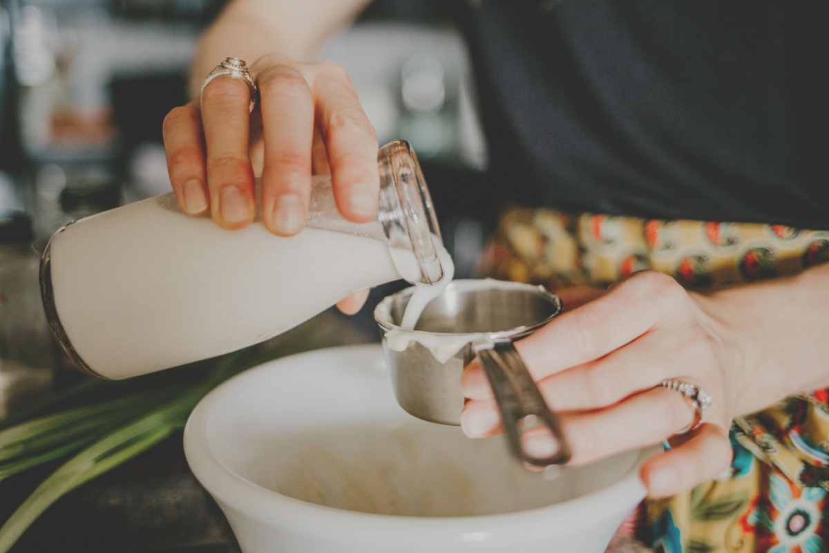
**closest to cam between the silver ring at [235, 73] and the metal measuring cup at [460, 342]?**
The metal measuring cup.

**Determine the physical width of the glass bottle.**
5.9 centimeters.

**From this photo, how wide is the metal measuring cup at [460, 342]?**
5.7 centimeters.

